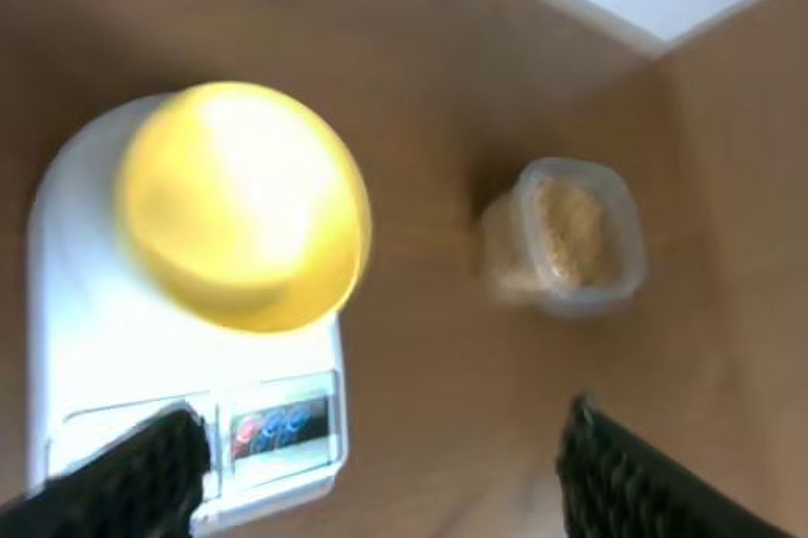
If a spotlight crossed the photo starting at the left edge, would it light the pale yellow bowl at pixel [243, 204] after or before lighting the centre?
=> Before.
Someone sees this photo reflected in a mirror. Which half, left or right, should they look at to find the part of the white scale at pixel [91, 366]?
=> Right.
